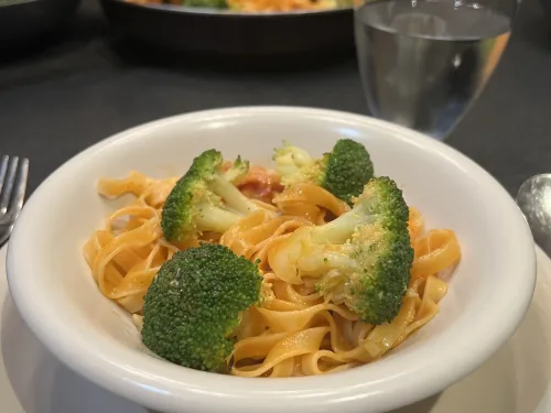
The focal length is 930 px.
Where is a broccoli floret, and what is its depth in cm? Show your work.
Pixel: (357, 253)
Endpoints: (276, 273), (407, 223)
Apparent size = sqrt((407 - 276)**2 + (273 - 223)**2) = 140 px
True size ~ 4.7 cm
Depth = focal length * true size / apparent size = 930 * 4.7 / 140 = 31.2 cm
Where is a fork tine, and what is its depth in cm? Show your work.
Pixel: (19, 188)
Endpoints: (12, 219), (25, 158)
Apparent size = sqrt((25 - 12)**2 + (219 - 158)**2) = 62 px
True size ~ 2.7 cm
Depth = focal length * true size / apparent size = 930 * 2.7 / 62 = 40.5 cm
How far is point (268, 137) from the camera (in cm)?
40.0
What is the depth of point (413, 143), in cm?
37.9
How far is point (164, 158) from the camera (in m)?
0.389
